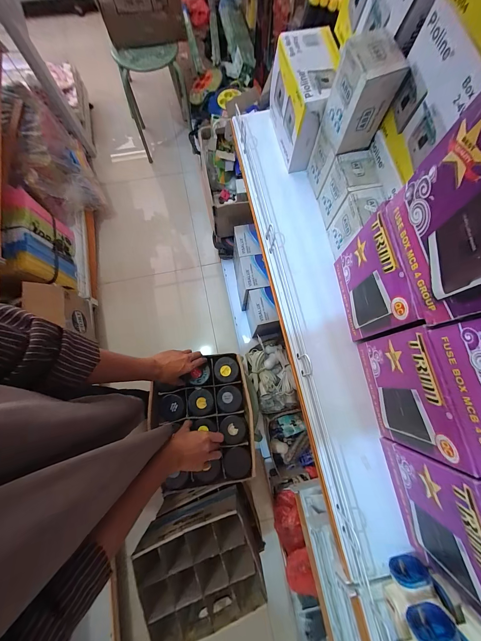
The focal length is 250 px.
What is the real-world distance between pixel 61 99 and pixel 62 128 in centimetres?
13.9

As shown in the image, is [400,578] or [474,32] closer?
[474,32]

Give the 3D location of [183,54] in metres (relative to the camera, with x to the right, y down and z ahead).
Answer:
(-0.377, -1.747, 1.628)

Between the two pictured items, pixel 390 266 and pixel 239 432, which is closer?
pixel 390 266

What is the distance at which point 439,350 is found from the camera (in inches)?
10.15

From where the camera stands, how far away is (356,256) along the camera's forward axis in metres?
0.39

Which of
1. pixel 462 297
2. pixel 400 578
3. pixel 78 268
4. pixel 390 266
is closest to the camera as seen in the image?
pixel 462 297

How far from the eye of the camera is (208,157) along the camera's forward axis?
106.7 cm

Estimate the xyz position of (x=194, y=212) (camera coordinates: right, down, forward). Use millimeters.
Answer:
(-350, -827, 1901)

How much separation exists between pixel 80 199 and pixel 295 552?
5.708ft

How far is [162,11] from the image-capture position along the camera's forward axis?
39.95 inches

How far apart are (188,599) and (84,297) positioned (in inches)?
45.16

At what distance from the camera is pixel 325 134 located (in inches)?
16.91

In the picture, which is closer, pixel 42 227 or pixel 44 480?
pixel 44 480

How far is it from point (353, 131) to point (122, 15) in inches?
55.93

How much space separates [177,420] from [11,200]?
1111mm

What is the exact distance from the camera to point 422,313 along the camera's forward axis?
0.27 m

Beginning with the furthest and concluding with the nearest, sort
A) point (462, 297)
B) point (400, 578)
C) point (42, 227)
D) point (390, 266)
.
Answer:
point (42, 227) > point (400, 578) > point (390, 266) > point (462, 297)

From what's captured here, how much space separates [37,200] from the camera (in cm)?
109.3

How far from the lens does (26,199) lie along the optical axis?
101.7cm

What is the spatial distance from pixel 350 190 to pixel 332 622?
1053mm

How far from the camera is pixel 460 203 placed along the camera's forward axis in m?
0.20

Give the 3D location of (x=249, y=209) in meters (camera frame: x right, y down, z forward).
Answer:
(0.035, -0.454, 1.008)
